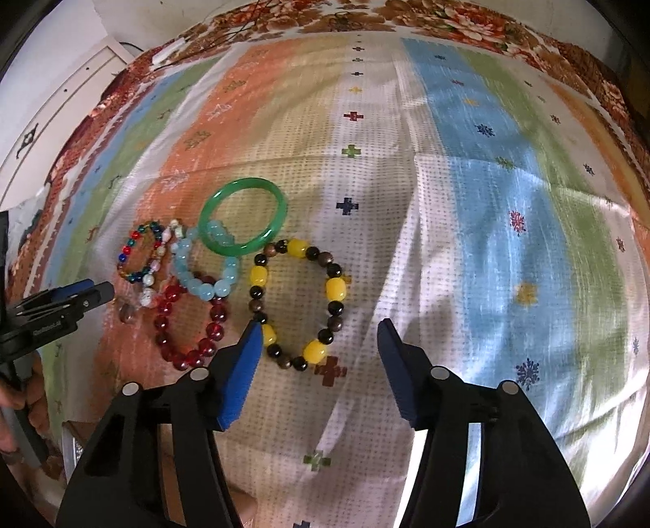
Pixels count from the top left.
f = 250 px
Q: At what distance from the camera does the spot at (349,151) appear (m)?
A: 0.201 meters
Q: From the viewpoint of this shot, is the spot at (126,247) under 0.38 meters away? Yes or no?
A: yes
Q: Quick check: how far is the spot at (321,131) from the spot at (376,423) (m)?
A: 0.241 meters
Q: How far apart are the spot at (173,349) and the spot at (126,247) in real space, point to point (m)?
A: 0.131 meters
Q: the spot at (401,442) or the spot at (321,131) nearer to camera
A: the spot at (401,442)
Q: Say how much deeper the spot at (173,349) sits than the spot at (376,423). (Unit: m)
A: 0.035 meters
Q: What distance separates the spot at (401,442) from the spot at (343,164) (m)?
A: 0.205 meters
